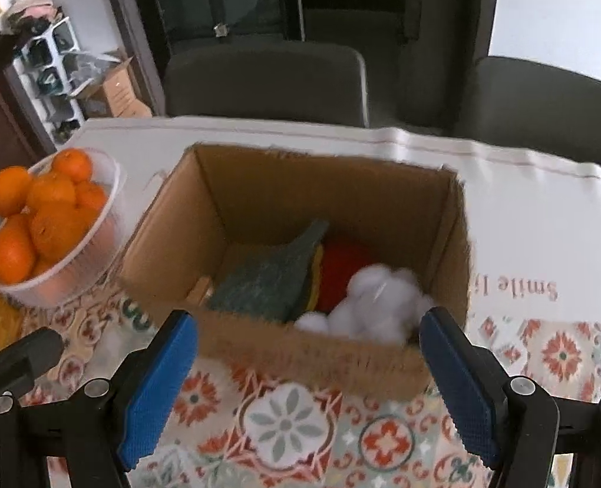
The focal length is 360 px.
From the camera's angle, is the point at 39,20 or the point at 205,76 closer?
the point at 205,76

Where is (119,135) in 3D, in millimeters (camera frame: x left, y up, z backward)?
(349, 203, -614)

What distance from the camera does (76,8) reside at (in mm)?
1218

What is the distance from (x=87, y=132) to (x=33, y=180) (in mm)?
332

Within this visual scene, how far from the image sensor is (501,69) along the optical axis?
474 mm

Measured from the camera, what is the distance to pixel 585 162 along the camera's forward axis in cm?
48.4

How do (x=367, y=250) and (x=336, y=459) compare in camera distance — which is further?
(x=367, y=250)

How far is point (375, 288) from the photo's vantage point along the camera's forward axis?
26.4 cm

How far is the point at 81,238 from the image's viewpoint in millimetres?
357

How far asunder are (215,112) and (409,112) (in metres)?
1.294

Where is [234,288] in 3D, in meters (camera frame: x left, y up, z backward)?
(0.058, -0.040, -0.319)

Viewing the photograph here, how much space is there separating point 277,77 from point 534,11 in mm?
1037

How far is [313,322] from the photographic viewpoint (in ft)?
0.882

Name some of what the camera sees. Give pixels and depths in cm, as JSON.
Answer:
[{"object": "white plush toy", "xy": [375, 297], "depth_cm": 25.8}, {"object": "open cardboard box", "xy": [302, 347], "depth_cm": 22.1}, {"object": "dark green felt toy", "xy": [269, 279], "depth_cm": 32.3}]

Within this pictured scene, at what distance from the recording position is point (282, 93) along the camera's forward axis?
554 mm

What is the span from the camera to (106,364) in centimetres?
34.7

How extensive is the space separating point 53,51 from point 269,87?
145.8 centimetres

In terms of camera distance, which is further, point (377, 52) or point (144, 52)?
point (377, 52)
